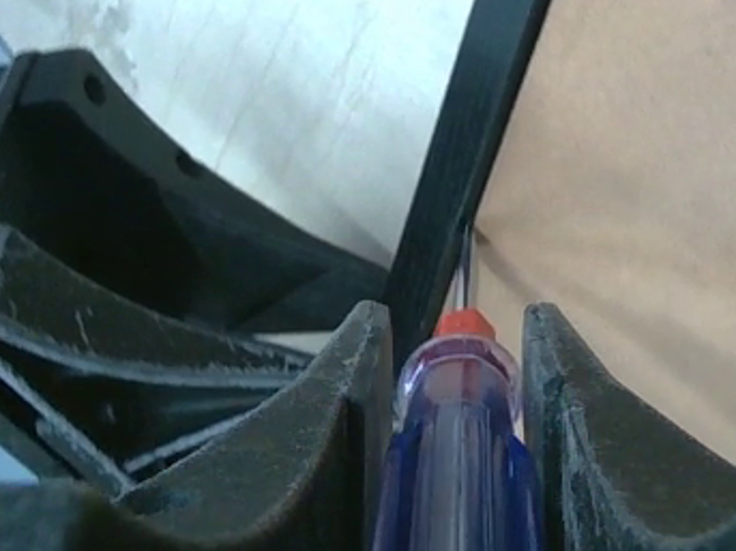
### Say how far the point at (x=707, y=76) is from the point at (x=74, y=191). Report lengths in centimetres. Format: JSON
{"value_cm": 15.6}

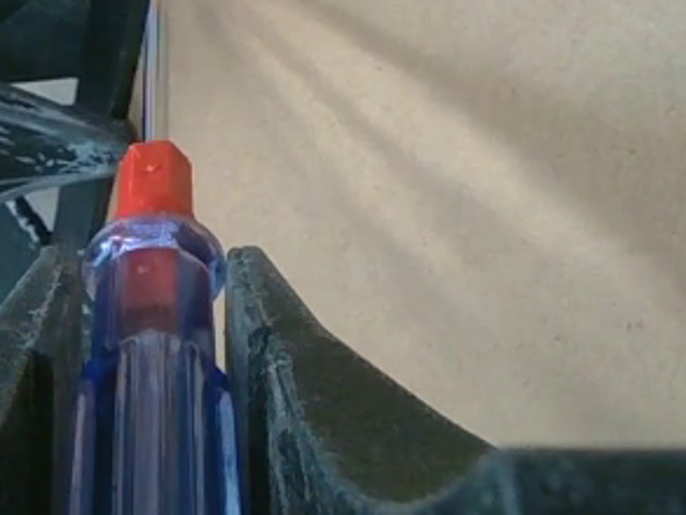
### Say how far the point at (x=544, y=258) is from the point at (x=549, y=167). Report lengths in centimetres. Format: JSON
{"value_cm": 1.6}

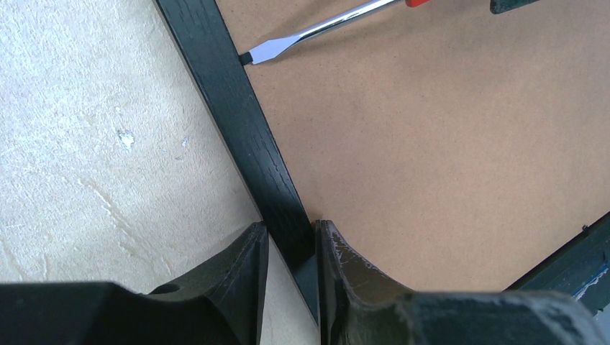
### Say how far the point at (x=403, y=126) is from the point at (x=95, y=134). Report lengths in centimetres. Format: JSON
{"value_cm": 14.0}

